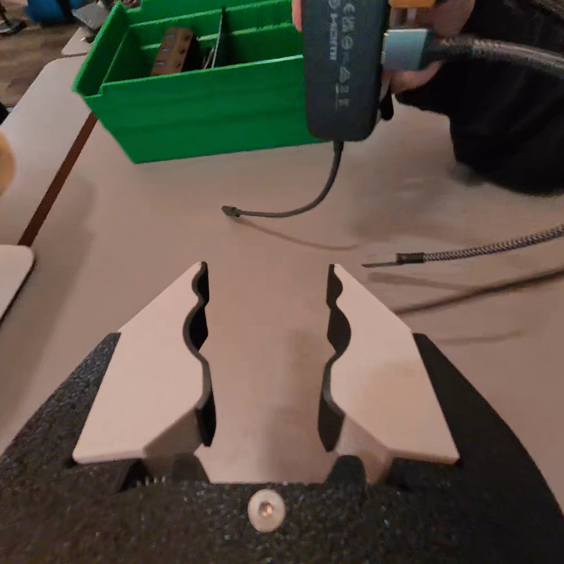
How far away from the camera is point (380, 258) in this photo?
0.989 ft

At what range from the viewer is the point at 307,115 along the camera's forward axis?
183 millimetres

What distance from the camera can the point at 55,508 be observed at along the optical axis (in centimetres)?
5.0

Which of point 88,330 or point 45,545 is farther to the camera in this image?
point 88,330

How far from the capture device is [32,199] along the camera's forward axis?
1.317 feet

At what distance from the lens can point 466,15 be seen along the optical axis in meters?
0.219

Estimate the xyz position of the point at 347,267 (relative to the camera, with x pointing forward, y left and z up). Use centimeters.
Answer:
(30.4, -6.3, 1.3)

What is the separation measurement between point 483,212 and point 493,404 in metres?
0.188

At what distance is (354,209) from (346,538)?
1.062 feet

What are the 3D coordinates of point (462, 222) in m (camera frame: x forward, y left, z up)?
(0.317, -0.178, 0.058)

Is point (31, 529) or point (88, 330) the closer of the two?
point (31, 529)

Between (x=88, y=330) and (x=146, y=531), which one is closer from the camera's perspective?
(x=146, y=531)

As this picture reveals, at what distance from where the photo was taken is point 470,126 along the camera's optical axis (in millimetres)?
295

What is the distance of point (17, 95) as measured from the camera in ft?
6.769

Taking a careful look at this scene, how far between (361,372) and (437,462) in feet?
0.082

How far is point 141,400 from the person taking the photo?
0.228 feet

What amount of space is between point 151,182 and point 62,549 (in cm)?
41.3

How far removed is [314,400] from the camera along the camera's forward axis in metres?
0.242

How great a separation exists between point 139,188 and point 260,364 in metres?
0.282

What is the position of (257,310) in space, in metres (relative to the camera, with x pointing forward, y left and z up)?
(0.288, 0.024, -0.028)

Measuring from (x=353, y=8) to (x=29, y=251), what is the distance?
0.392 m
